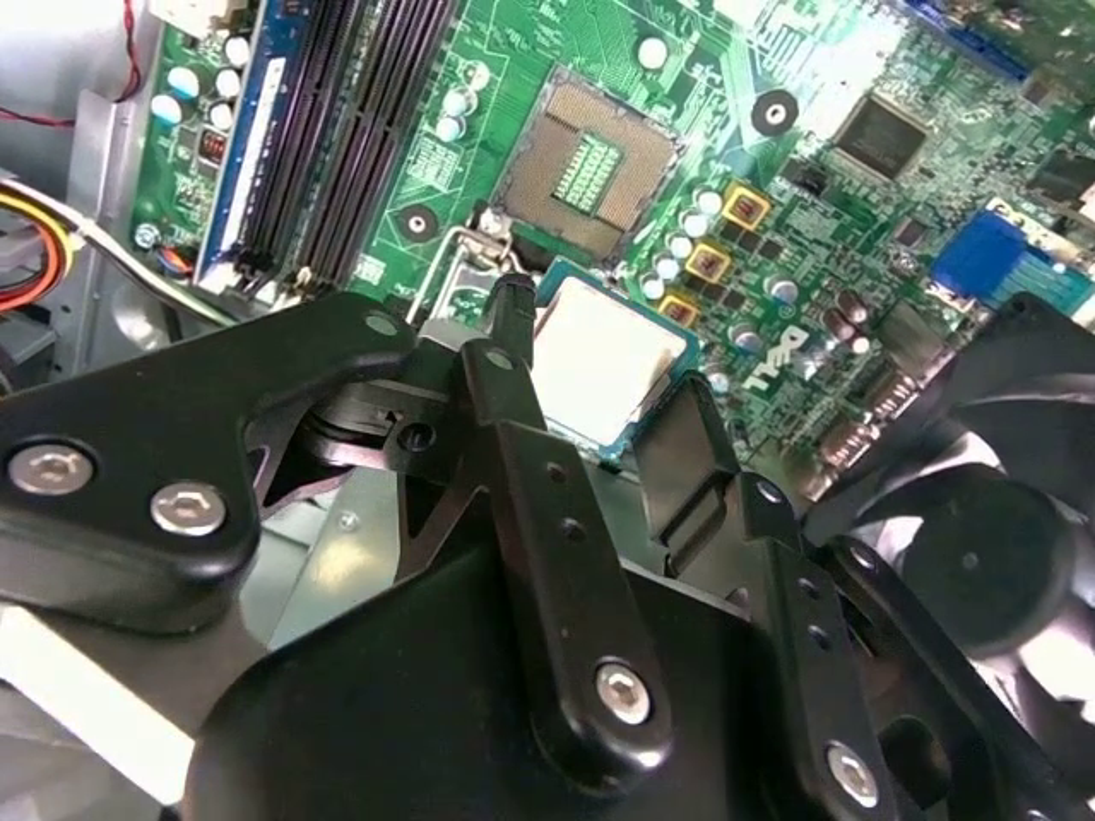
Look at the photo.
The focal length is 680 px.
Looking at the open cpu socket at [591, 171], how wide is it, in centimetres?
about 4.1 cm
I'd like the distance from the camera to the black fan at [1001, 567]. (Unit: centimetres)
about 13.0 cm
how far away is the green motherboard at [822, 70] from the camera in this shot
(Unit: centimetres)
about 17.7 cm
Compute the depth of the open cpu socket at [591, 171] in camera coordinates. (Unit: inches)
about 7.5 in
